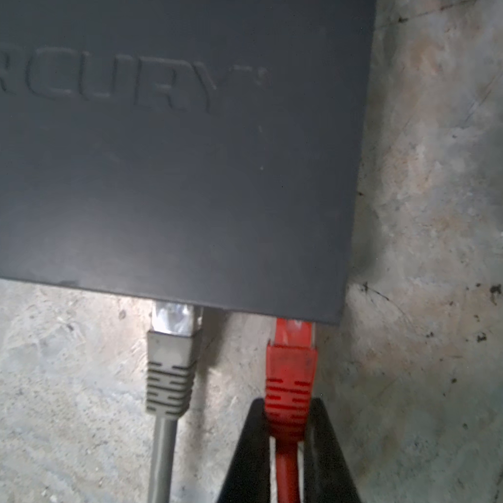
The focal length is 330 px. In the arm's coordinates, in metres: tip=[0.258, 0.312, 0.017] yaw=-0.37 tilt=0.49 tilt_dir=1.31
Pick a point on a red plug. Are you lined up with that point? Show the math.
Red plug: pixel (284, 404)
Where the gripper would land: (284, 396)
Gap right in the image ~ 0.001 m
Gap up in the image ~ 0.008 m (measured parallel to the ground, though from here the point appears below the landing spot)
Image right, in the arm's axes = (cos(yaw), sin(yaw)) = (cos(-0.37), sin(-0.37)) = (0.932, -0.362)
Image up, in the arm's axes = (-sin(yaw), cos(yaw)) = (0.362, 0.932)
Move = gap right * image right + gap up * image up = 0.001 * (0.932, -0.362) + 0.008 * (0.362, 0.932) = (0.004, 0.007) m
Goal = tip + move = (0.258, 0.312) + (0.004, 0.007) = (0.262, 0.319) m
Length of the move = sqrt(0.004**2 + 0.007**2) = 0.008 m
Lined up (within 0.02 m)? 0.008 < 0.02, so yes
